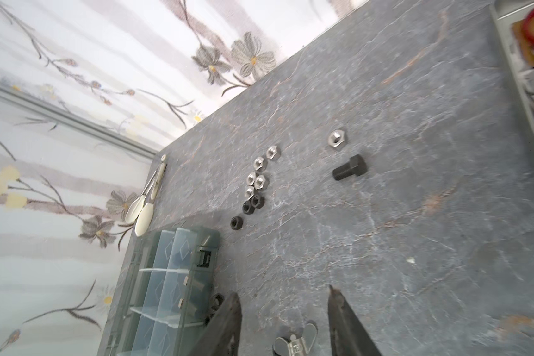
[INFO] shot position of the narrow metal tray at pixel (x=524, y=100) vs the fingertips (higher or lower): higher
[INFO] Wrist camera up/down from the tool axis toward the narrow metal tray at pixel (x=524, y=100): up
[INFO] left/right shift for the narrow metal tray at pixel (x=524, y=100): 7.8 inches to the right
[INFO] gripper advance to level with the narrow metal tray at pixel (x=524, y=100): 4.7 inches
